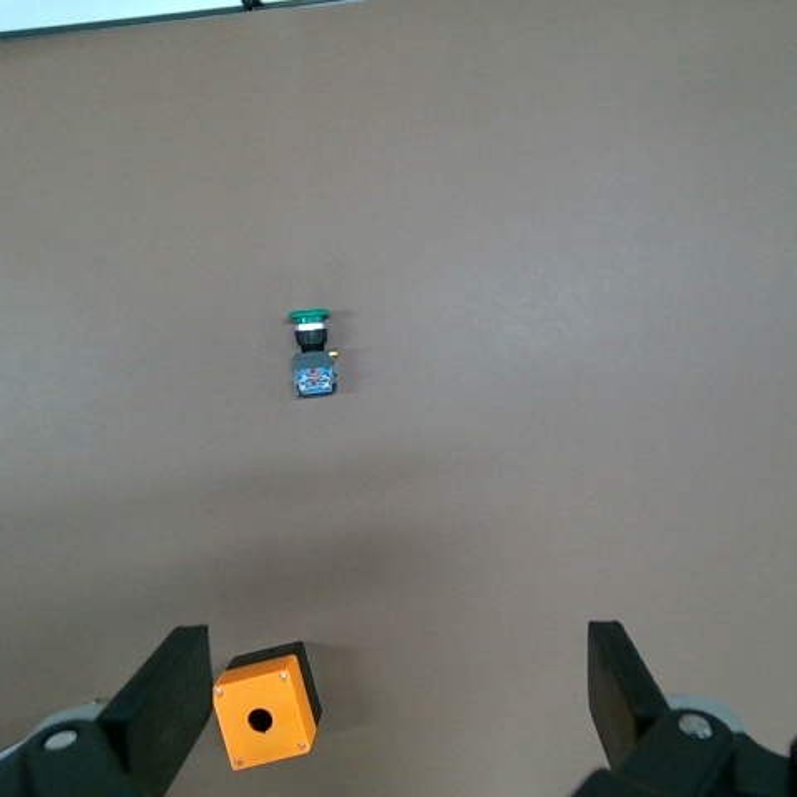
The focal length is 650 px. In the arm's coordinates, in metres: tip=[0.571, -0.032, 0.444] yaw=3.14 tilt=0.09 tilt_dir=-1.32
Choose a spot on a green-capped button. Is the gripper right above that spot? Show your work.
Green-capped button: pixel (311, 352)
Where the gripper would land: (438, 449)
Gap right in the image ≈ -0.114 m
Gap up in the image ≈ 0.094 m
Image right, in the arm's axes = (cos(yaw), sin(yaw)) = (cos(3.14), sin(3.14)) = (-1.000, 0.002)
Image up, in the arm's axes = (-sin(yaw), cos(yaw)) = (-0.002, -1.000)
Move = gap right · image right + gap up · image up = -0.114 · (-1.000, 0.002) + 0.094 · (-0.002, -1.000) = (0.114, -0.094) m
New position = tip + move = (0.571, -0.032) + (0.114, -0.094) = (0.685, -0.126) m
Length of the move = √(0.114² + (-0.094)²) = 0.148 m
Lined up (within 0.02 m)? 0.148 ≥ 0.02, so no
